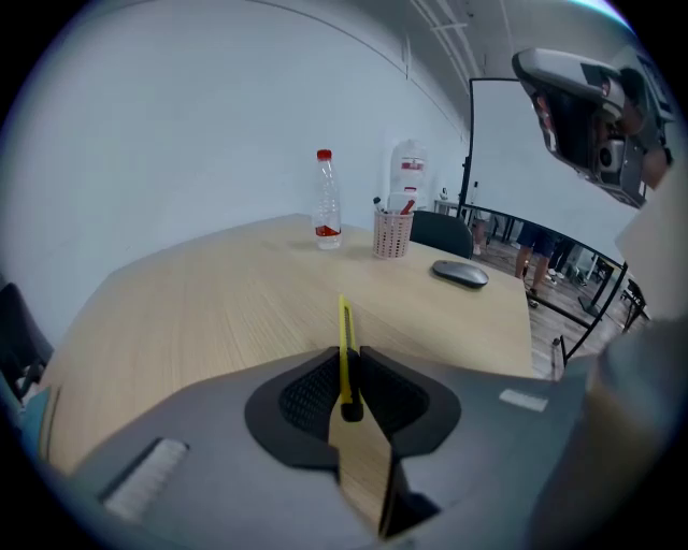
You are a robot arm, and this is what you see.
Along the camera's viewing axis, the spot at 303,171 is 78.1 centimetres out.
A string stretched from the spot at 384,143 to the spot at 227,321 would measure 151.5 centimetres.
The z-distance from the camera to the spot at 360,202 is 116.7 centimetres.
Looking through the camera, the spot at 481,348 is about 14.3 centimetres away.
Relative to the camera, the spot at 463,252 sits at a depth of 63.9 centimetres.
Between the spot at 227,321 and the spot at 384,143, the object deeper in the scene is the spot at 384,143.
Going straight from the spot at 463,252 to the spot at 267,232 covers 81.9 centimetres.
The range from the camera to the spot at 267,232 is 53.2 centimetres.
